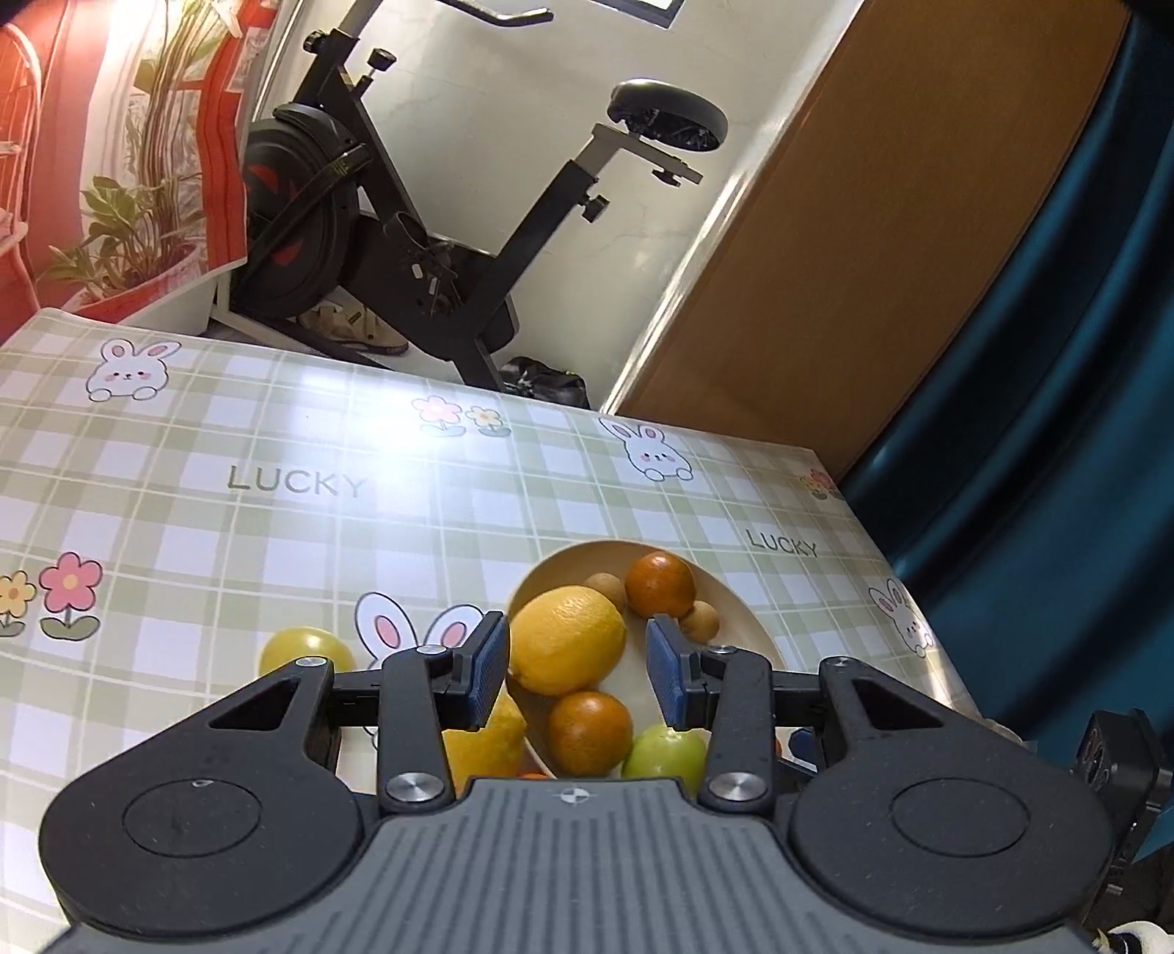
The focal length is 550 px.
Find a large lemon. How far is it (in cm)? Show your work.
Position in the image: (569, 634)
Edges: (567, 585), (567, 692)
Apparent span = 692 - 585 = 107 px
Real span ≈ 5.3 cm
Depth = focal length × real span / apparent span = 550 × 5.3 / 107 = 27.2 cm
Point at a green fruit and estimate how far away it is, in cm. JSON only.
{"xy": [662, 750], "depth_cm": 23.4}
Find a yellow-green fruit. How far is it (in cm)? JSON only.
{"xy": [303, 641], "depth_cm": 20.5}
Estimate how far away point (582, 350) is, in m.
1.321
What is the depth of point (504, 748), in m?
0.202
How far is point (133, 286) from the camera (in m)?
0.662
